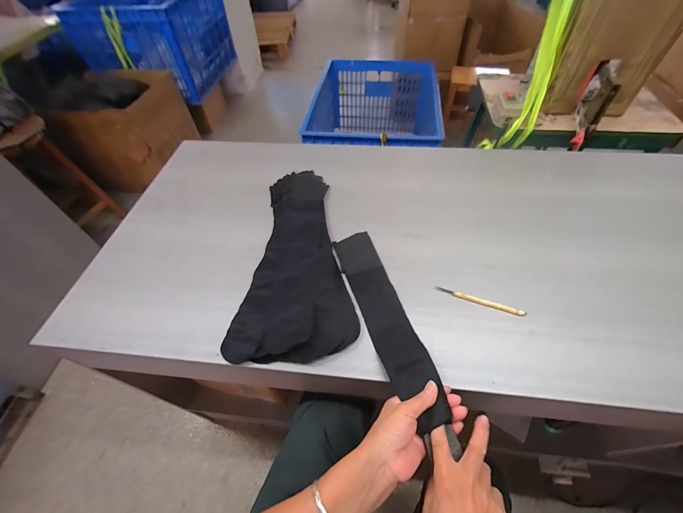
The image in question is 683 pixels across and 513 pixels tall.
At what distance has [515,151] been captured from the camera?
80.8 cm

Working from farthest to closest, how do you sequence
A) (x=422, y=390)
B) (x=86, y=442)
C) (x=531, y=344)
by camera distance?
(x=86, y=442)
(x=531, y=344)
(x=422, y=390)

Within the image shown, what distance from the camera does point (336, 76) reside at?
1.737 m

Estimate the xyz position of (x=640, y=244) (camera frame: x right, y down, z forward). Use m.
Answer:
(0.586, -0.024, 0.583)

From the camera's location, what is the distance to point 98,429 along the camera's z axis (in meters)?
1.052

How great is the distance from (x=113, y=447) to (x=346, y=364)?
1.050 metres

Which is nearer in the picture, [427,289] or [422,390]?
[422,390]

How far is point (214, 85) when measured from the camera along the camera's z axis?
202.3 cm

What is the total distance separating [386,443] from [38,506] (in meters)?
1.246

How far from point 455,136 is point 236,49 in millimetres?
1740

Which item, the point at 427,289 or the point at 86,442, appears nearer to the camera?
the point at 427,289

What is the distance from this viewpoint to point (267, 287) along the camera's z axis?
527mm

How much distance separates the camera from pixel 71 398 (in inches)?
43.04

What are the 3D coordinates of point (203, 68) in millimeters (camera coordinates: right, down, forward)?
(-849, -1157, 1838)

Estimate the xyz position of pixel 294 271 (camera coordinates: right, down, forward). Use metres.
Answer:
(-0.082, 0.026, 0.525)

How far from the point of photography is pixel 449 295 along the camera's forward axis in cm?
51.6

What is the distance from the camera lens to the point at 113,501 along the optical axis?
0.928 m

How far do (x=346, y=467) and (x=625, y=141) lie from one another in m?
1.018

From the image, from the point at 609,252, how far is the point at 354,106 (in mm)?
1686

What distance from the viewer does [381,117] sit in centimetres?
195.8

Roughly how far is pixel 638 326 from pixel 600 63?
2.099 ft

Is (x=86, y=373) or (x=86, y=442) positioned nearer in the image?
(x=86, y=442)

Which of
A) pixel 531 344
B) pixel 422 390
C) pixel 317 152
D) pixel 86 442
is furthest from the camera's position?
pixel 86 442
